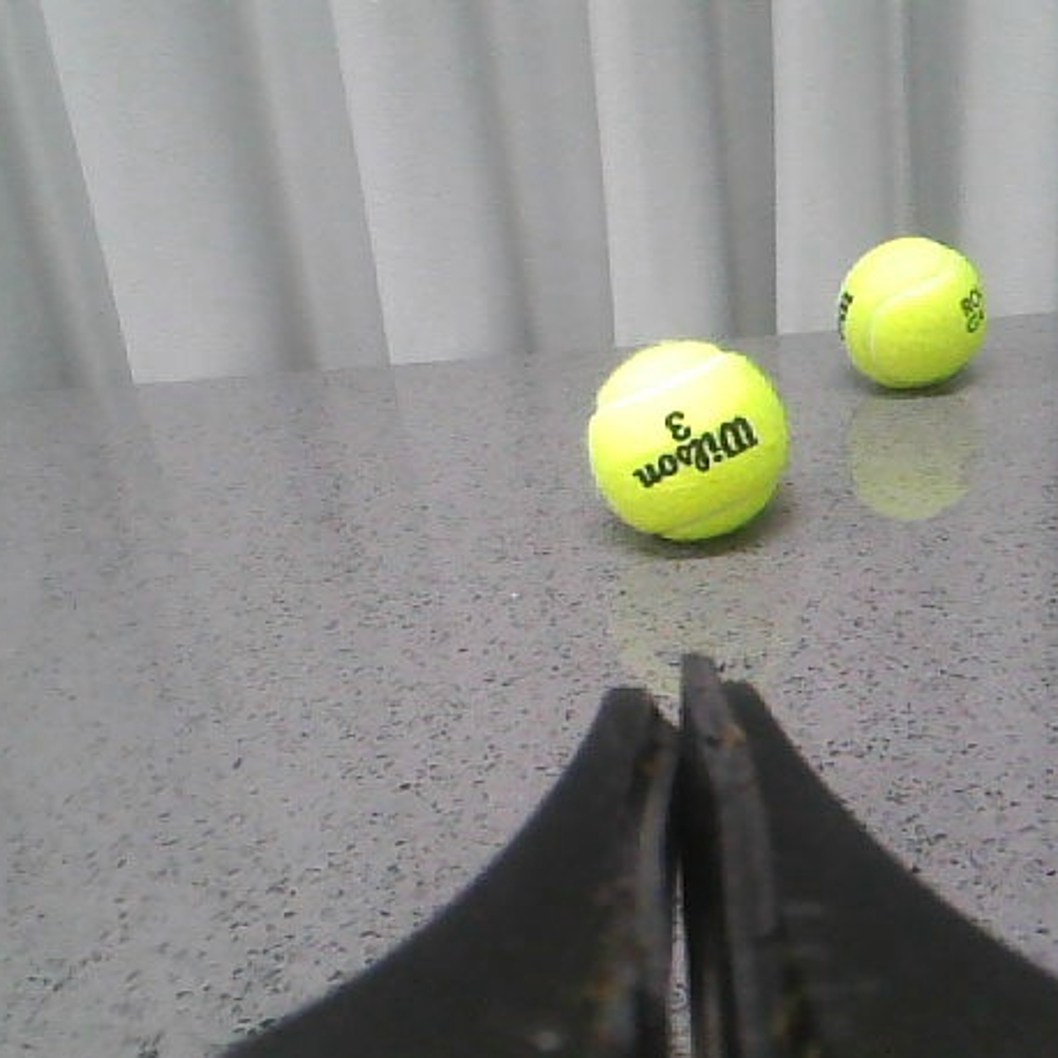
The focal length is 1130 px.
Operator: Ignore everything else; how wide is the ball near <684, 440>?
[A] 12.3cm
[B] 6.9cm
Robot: B
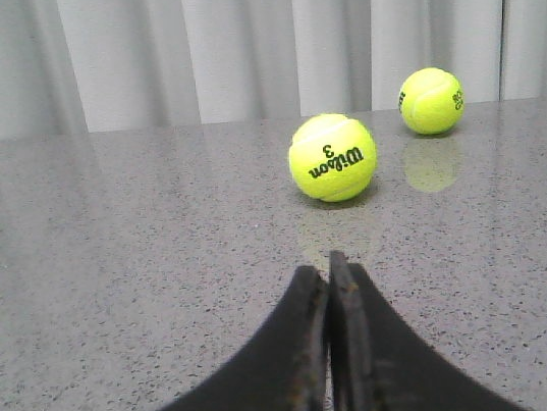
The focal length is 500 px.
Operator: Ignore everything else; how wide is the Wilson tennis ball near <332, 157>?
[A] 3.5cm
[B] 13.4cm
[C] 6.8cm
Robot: C
